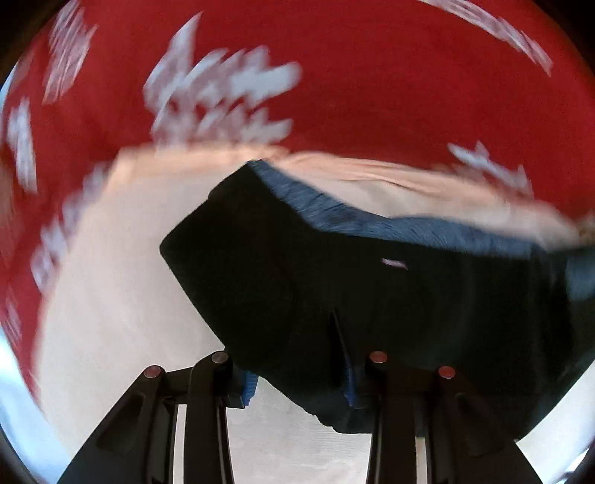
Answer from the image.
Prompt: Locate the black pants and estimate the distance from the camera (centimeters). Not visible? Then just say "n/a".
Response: (353, 282), 15.2 cm

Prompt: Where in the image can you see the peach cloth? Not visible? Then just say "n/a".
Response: (123, 282)

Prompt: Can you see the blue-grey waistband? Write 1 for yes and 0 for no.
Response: 1

